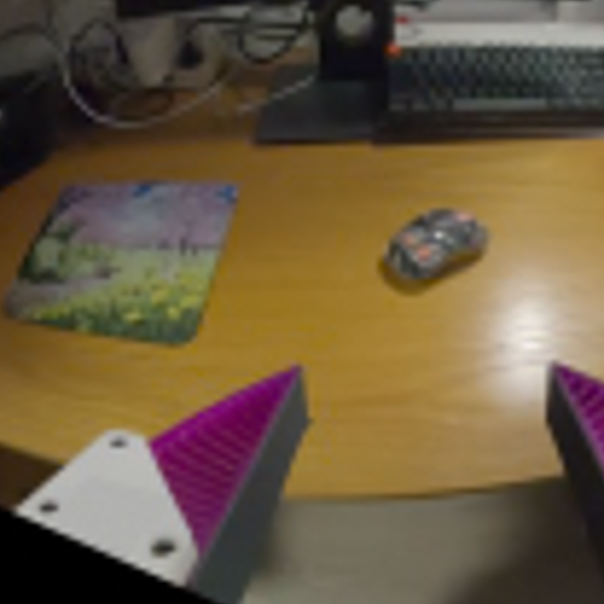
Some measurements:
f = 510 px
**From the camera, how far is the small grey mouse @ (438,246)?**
roughly 448 mm

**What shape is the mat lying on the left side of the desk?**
It is roughly rectangular with rounded corners.

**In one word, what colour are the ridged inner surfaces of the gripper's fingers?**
Purple

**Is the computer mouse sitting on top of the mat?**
No, it's on the bare desk.

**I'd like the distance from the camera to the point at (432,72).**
roughly 559 mm

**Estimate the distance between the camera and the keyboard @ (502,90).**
roughly 535 mm

